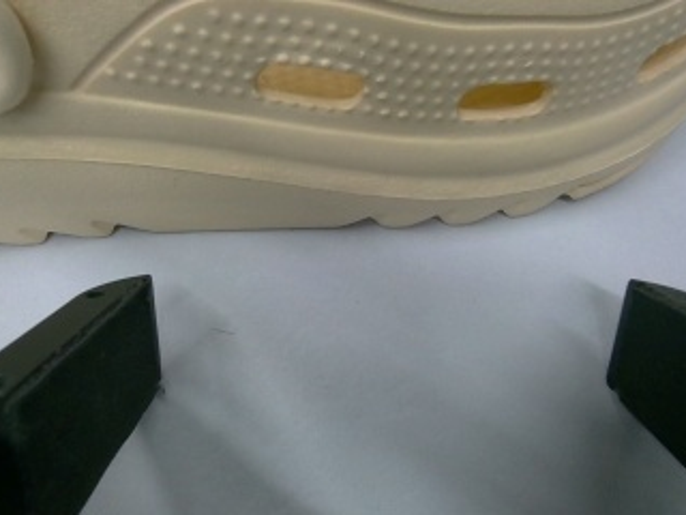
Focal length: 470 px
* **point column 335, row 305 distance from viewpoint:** 4 in
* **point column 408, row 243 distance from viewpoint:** 4 in
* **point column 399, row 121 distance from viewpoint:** 3 in
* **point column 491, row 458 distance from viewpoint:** 4 in
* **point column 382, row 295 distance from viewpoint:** 4 in
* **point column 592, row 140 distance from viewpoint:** 4 in
